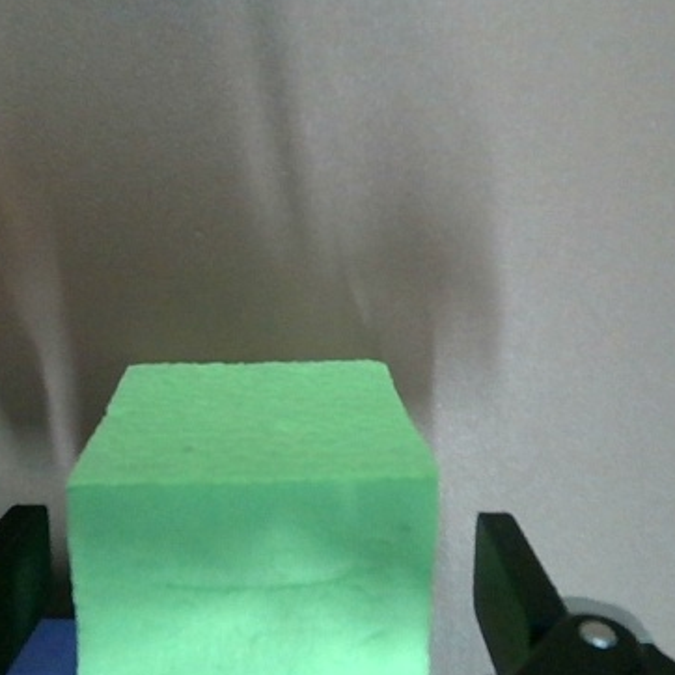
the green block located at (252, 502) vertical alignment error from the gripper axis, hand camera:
1.3 in up
